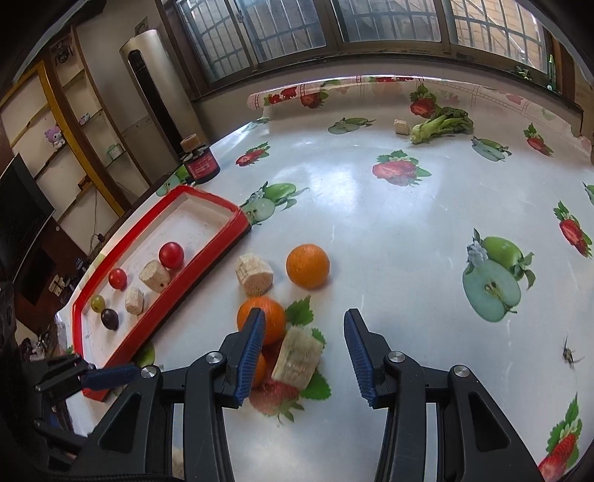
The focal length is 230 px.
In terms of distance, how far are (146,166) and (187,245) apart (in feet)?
6.619

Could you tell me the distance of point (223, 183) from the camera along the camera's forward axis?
357 millimetres

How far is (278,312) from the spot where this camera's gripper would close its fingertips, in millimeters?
30

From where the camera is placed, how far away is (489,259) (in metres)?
0.151

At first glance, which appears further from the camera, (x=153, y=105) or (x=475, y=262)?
(x=153, y=105)

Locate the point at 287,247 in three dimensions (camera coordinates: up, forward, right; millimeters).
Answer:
(8, 222, -15)

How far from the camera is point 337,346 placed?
15.0cm

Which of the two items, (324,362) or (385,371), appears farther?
(324,362)

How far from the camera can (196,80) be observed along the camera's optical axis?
1414 mm

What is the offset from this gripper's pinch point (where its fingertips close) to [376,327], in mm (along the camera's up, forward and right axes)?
(-15, 22, 51)

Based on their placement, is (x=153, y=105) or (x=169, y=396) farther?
(x=153, y=105)

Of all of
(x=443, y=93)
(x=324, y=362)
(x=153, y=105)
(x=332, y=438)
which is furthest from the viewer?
(x=153, y=105)

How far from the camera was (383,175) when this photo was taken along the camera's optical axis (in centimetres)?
25.6

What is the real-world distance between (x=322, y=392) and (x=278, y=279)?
104mm

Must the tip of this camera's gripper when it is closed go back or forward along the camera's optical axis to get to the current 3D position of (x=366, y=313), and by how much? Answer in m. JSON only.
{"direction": "forward", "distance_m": 0.030}

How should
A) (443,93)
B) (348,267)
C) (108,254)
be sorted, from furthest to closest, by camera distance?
1. (443,93)
2. (108,254)
3. (348,267)

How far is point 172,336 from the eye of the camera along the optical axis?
7.44 inches

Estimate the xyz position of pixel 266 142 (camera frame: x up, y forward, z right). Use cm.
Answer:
(23.1, 42.5, -7.4)

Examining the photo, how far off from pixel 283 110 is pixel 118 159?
6.041 ft

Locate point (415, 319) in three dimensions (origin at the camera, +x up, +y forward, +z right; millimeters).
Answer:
(-46, 145, 80)

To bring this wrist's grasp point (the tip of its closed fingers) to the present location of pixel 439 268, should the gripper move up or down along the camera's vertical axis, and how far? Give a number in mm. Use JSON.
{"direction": "up", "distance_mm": 26}

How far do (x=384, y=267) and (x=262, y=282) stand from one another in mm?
101

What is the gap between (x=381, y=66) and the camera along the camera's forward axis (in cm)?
80.7

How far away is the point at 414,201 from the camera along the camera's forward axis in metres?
0.216

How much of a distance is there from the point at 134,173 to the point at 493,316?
2345 mm

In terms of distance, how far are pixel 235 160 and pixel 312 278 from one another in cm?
34.6

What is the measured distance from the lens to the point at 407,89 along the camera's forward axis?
0.349 metres
